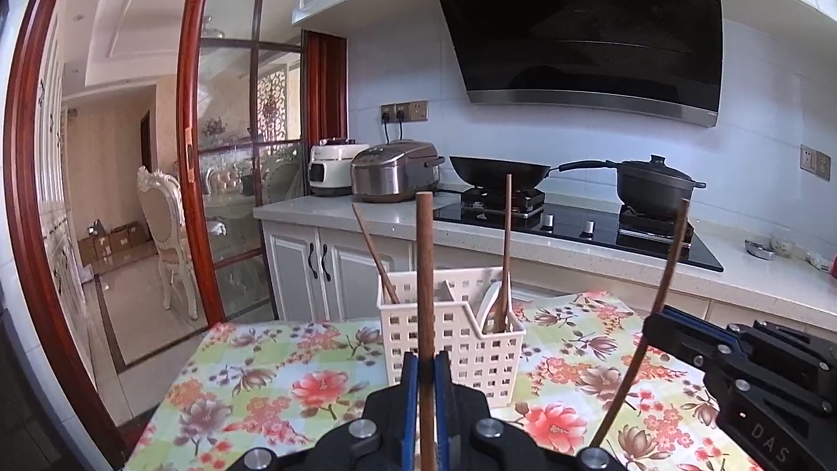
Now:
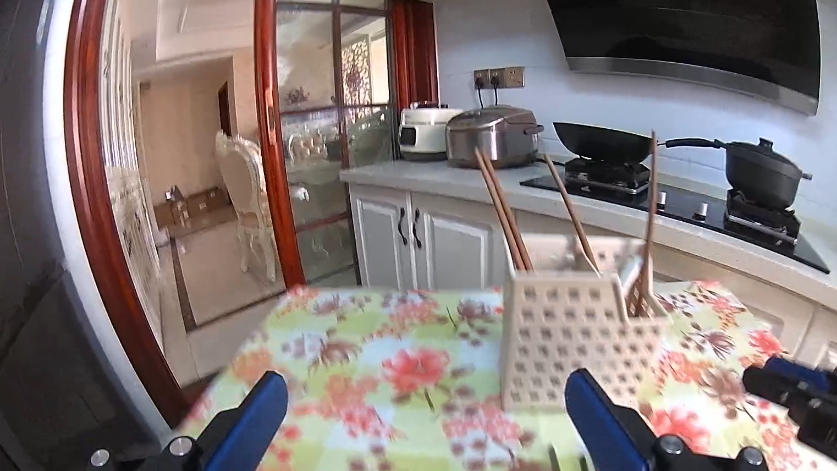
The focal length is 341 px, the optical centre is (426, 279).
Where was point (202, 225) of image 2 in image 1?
[123, 261]
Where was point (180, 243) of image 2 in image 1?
[103, 280]
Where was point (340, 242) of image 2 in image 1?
[257, 277]
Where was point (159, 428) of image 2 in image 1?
[102, 468]
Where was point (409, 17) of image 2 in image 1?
[323, 53]
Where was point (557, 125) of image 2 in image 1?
[453, 159]
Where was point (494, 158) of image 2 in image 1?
[396, 192]
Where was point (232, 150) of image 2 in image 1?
[153, 185]
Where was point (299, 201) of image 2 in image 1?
[217, 235]
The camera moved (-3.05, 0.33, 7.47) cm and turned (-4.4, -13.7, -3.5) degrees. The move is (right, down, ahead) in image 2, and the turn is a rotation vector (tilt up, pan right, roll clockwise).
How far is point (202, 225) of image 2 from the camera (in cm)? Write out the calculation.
Same point in image 1: (123, 261)
Lens distortion: too large to triangulate
Estimated depth ≈ 399.1 cm
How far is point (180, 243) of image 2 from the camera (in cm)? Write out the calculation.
Same point in image 1: (103, 280)
Lens distortion: too large to triangulate
Estimated depth ≈ 340.9 cm
